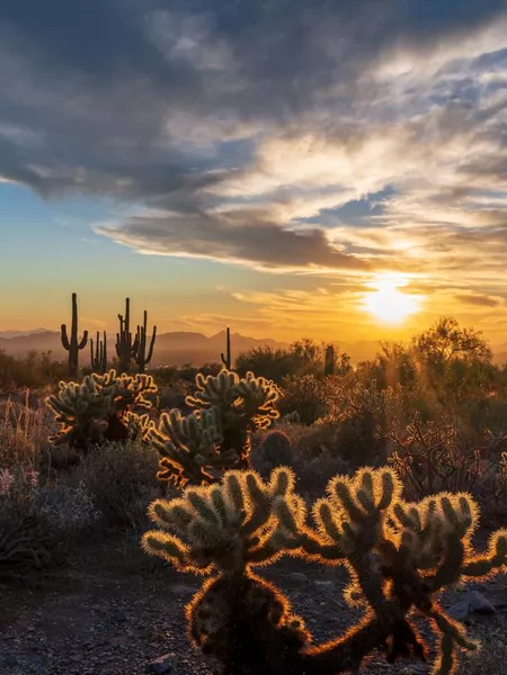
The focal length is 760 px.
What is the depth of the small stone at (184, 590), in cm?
573.8
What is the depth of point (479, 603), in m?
5.340
